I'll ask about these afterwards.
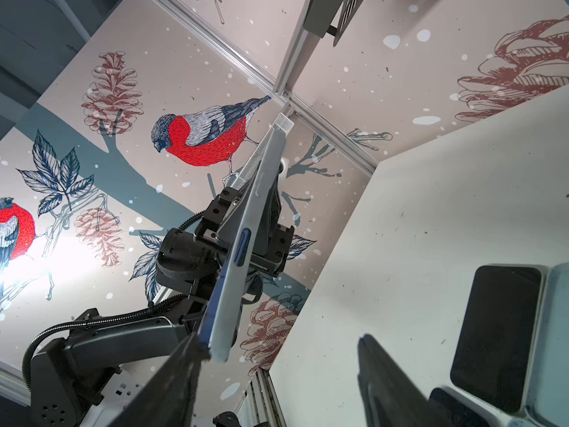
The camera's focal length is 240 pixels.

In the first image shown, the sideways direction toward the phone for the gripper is right.
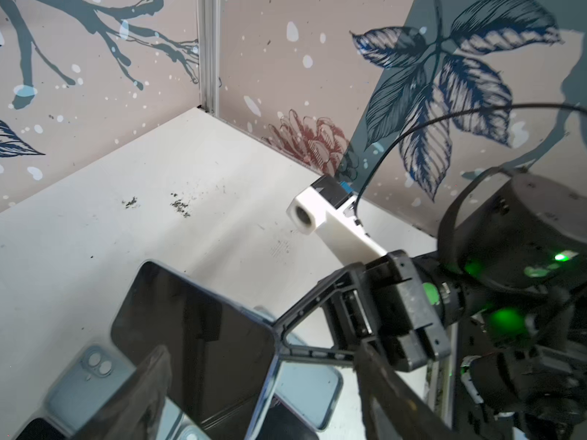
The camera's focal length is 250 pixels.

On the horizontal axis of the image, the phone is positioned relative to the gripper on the left.
